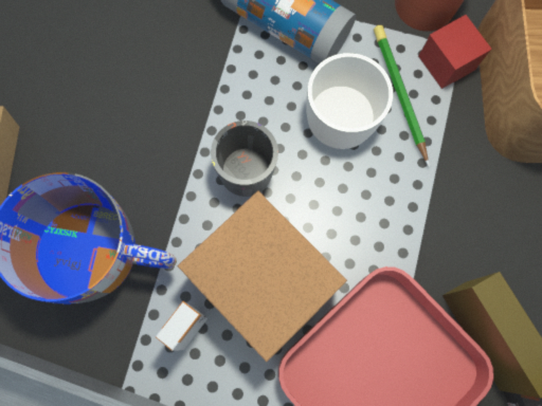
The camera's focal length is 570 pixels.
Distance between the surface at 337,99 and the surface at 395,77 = 5.9cm
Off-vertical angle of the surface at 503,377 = 0°
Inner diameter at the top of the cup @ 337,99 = 6.6cm
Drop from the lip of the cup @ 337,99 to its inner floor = 5.1cm
